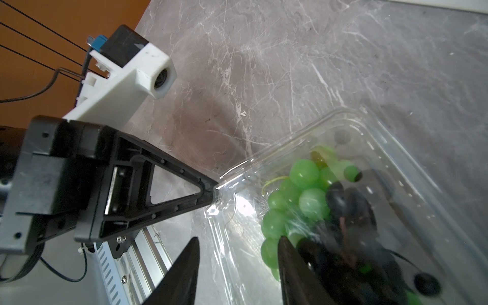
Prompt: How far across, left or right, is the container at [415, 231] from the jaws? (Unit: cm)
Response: 13.0 cm right

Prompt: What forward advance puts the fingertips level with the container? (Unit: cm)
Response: around 2.6 cm

